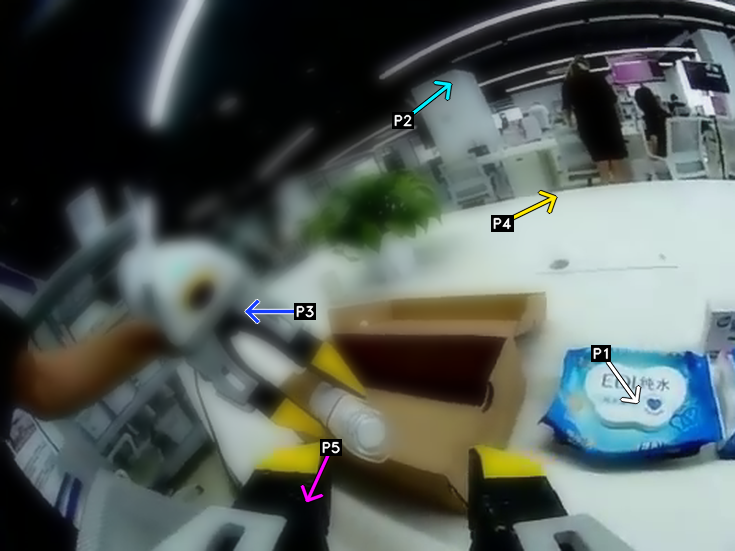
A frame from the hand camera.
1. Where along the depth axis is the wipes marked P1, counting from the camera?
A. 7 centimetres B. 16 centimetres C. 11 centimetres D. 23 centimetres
B. 16 centimetres
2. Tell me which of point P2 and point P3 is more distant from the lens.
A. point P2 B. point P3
A. point P2
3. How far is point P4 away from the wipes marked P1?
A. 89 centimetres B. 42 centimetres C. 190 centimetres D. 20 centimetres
A. 89 centimetres
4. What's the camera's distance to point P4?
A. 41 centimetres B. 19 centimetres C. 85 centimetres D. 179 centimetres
C. 85 centimetres
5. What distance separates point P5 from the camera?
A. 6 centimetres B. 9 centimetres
A. 6 centimetres
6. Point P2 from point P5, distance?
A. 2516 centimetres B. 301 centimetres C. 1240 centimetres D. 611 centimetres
D. 611 centimetres
